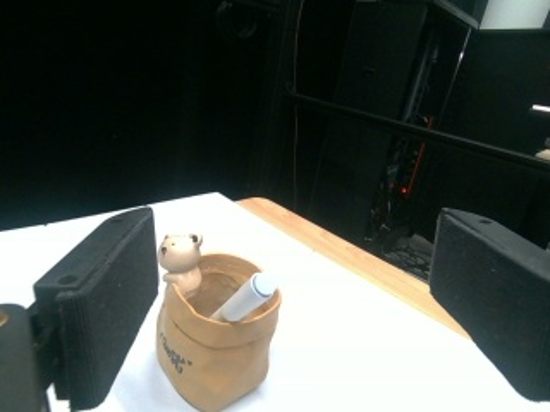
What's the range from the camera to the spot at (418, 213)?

About 6.7 ft.

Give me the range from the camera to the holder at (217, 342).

About 0.7 ft.

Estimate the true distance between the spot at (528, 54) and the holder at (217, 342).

About 6.0 ft.

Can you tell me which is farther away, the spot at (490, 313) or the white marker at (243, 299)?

The white marker at (243, 299).

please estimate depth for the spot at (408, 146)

About 6.5 ft.

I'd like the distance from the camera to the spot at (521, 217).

About 5.0 ft.

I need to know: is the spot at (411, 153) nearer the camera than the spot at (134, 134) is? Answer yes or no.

No.

